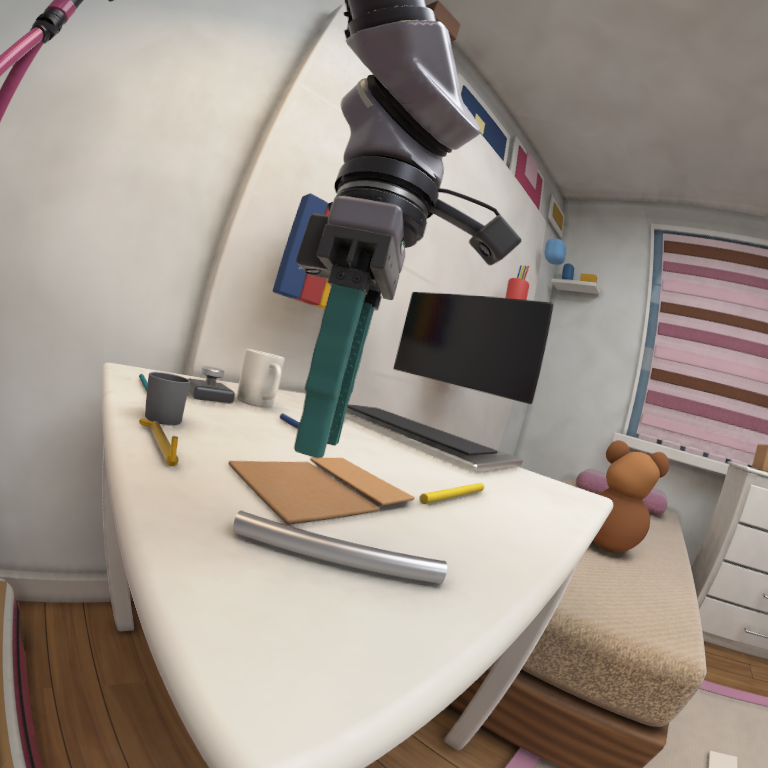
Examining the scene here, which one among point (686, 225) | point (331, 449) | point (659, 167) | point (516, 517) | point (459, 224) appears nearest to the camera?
point (459, 224)

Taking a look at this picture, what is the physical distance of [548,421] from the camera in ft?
7.985

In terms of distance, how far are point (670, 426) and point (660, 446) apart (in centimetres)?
16.8

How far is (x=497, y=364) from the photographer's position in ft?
2.463

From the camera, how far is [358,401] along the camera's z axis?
1.228 metres

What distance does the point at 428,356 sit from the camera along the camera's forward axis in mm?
883

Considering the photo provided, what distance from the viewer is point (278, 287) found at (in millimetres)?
781

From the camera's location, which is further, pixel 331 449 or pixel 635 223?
pixel 635 223

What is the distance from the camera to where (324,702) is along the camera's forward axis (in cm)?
9.8

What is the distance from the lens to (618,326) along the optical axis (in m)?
2.138

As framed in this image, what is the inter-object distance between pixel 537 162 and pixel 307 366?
226.6 centimetres

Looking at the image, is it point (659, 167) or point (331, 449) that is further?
point (659, 167)

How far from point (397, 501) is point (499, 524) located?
115 mm

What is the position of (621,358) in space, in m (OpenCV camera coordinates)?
(1.656, -0.178, 2.105)

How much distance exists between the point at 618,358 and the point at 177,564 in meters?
2.648

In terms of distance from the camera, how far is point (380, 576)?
205mm

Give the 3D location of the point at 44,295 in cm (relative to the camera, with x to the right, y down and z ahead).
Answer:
(-79.6, -20.8, 54.8)

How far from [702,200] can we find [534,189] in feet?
4.465

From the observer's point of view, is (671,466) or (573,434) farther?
(573,434)

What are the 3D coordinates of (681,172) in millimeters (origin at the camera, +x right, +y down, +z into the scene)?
(1974, -1403, 1479)

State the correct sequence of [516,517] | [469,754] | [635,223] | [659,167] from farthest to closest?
1. [635,223]
2. [659,167]
3. [469,754]
4. [516,517]

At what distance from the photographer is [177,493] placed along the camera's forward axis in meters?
0.231

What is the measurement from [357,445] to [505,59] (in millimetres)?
2070
